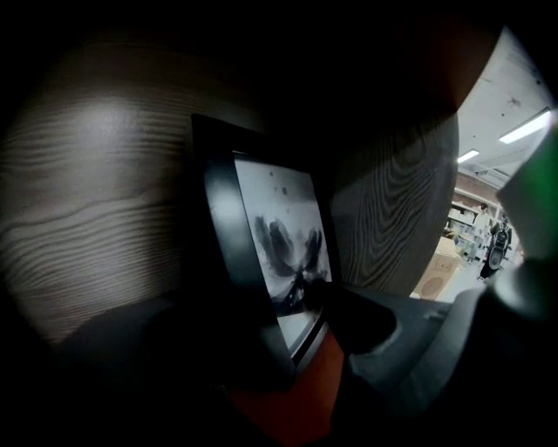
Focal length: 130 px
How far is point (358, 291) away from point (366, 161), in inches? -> Roughly 4.2 inches
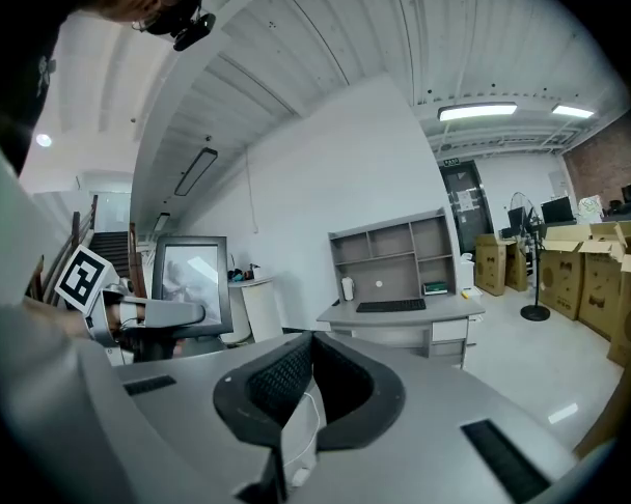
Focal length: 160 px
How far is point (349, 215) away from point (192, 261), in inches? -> Roughly 50.0 inches
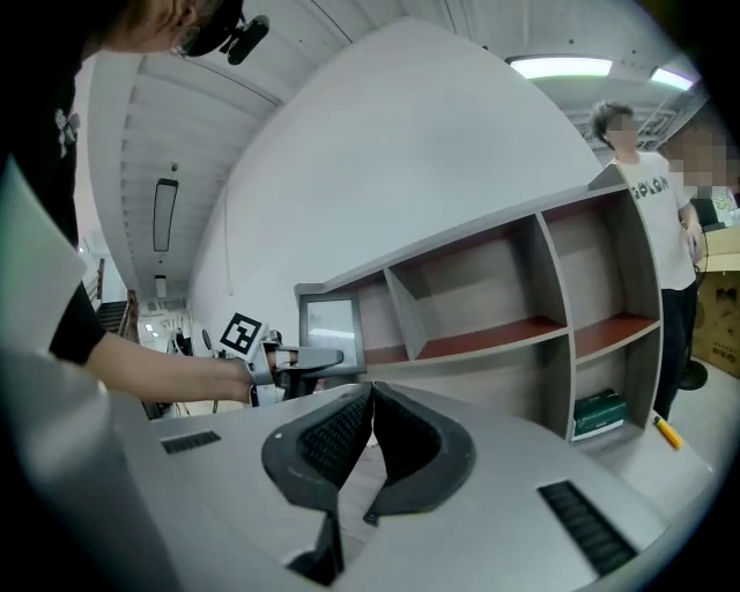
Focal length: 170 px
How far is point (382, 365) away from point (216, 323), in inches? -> Roughly 78.4 inches
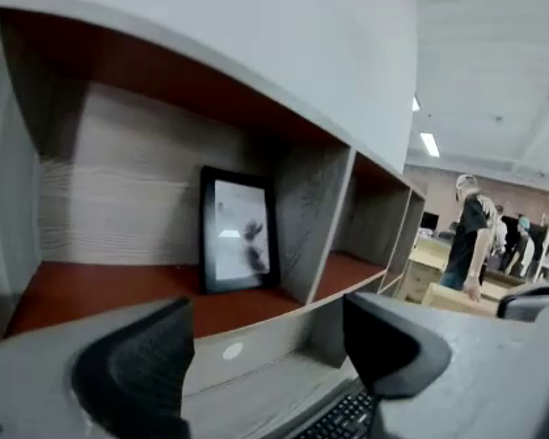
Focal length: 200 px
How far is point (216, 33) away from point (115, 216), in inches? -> Roughly 10.3 inches
